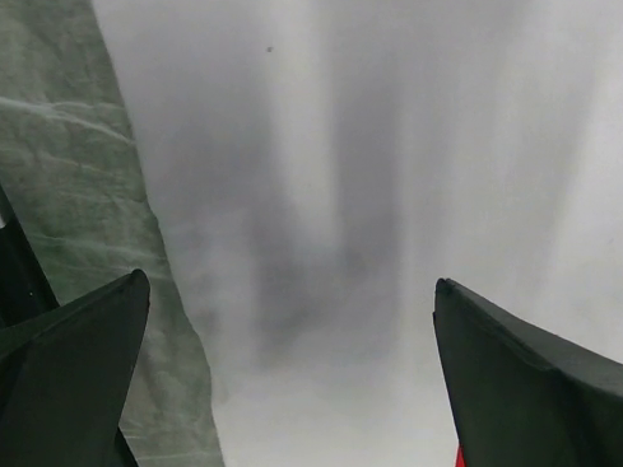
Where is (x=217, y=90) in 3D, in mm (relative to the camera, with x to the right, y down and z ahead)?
(-29, -44, 152)

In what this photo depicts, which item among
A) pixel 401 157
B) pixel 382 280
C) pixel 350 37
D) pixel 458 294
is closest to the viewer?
pixel 458 294

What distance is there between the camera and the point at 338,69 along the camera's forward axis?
0.499 feet

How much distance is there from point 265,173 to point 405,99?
0.170 feet

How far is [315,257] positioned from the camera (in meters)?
0.189

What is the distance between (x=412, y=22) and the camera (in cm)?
14.6

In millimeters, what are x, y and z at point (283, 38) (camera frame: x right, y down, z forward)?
(-8, -57, 146)

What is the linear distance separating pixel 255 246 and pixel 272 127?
46 mm

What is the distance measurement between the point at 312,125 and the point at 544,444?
11.3 centimetres

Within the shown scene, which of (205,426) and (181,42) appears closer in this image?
(181,42)

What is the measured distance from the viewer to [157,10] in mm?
139

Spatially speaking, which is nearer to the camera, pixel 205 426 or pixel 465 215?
pixel 465 215

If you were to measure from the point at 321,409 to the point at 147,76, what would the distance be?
0.544 feet

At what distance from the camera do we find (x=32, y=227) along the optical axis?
172 mm

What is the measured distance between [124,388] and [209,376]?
8.9cm

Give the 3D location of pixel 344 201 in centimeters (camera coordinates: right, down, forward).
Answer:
(1.2, -1.1, 17.7)

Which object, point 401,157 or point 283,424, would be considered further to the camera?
point 283,424

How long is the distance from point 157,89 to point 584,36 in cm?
13.3

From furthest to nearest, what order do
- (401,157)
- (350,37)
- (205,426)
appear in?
(205,426) > (401,157) > (350,37)

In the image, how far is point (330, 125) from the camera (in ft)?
0.530

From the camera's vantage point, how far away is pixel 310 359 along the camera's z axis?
21.7 cm

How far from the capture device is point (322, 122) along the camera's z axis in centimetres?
16.1

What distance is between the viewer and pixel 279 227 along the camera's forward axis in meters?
0.180
